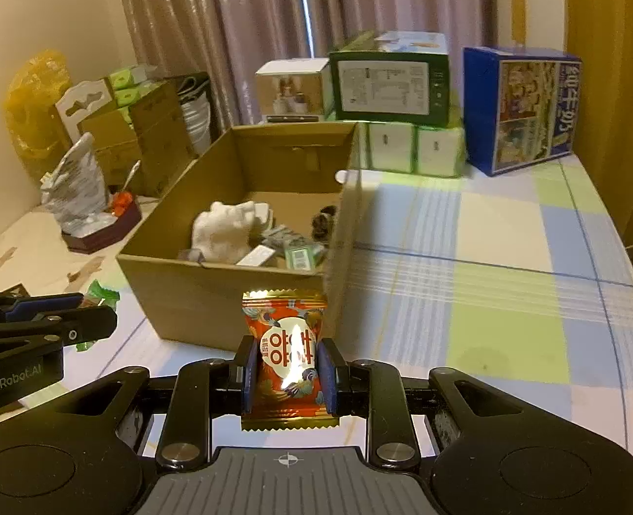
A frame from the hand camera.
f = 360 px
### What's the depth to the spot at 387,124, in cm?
59.9 centimeters

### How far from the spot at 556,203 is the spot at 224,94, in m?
1.588 meters

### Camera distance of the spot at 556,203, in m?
0.541 meters

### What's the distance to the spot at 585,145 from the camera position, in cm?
67.6 centimeters

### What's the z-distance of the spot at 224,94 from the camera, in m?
1.660 meters

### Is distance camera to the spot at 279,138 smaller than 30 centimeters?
No

